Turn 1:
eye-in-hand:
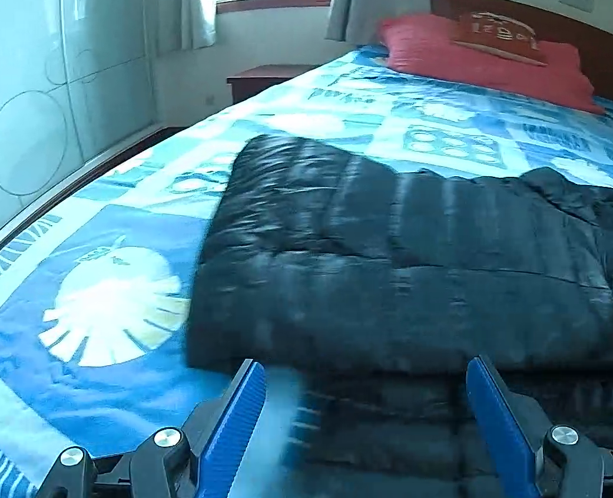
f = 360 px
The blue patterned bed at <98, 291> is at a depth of 26 centimeters.
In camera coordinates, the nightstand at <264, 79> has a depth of 153 centimeters.
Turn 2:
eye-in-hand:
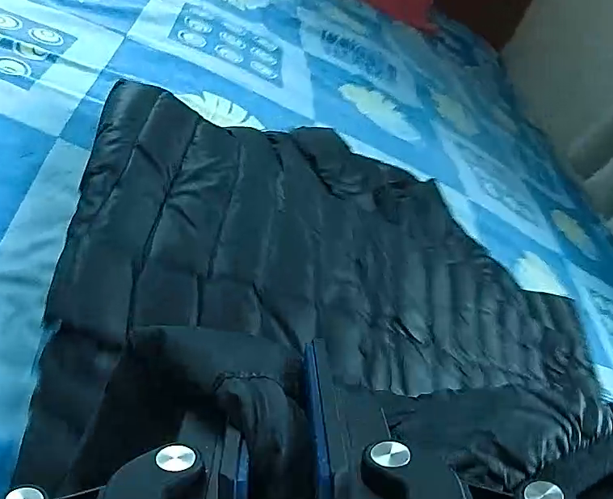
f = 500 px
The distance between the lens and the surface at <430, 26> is 137 centimeters.
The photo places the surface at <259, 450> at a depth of 9 centimeters.
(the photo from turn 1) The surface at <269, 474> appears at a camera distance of 15 centimeters.
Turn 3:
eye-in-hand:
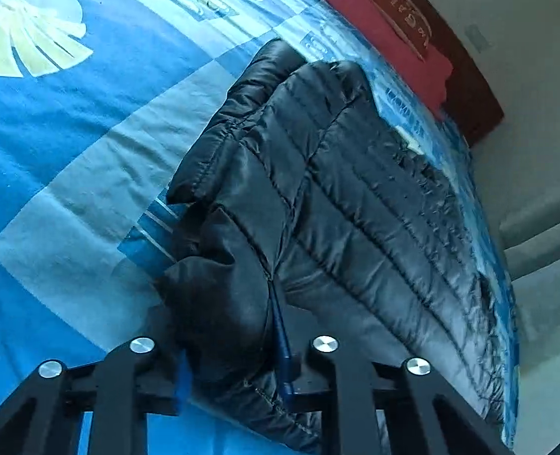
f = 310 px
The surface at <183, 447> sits 10 centimeters from the camera.
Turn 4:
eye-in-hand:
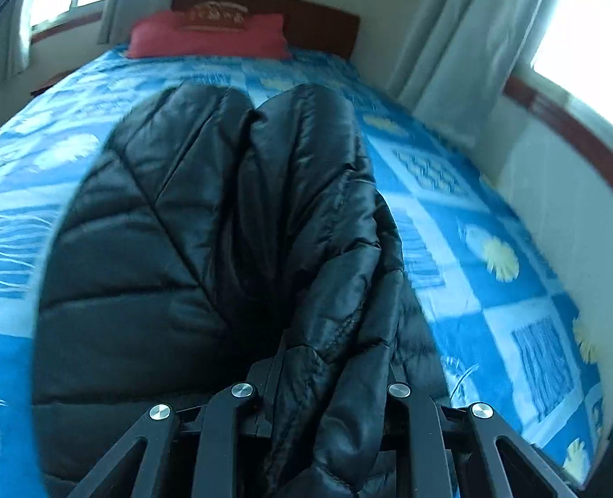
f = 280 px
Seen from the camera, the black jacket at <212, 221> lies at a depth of 16 centimeters.
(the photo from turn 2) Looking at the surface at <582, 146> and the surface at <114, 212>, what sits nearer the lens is the surface at <114, 212>.
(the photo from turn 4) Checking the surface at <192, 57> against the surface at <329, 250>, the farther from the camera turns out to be the surface at <192, 57>.
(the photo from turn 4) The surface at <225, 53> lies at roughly 94 centimeters from the camera.
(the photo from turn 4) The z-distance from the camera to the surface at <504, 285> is 34 centimeters.
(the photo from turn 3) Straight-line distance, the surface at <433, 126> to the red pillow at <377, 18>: 49 centimeters.
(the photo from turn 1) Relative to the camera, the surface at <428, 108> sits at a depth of 71 centimeters.
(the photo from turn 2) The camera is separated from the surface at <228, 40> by 61 centimeters.
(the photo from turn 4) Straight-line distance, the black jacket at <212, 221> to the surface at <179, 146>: 6 centimeters.
